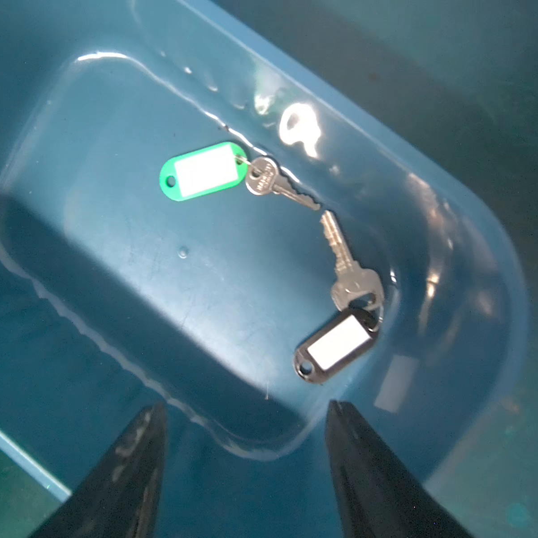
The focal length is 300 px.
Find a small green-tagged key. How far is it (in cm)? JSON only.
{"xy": [208, 171], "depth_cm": 16.2}
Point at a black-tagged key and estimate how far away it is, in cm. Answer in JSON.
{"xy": [345, 337], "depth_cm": 15.6}
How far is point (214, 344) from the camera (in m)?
0.17
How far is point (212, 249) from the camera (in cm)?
16.7
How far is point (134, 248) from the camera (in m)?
0.17
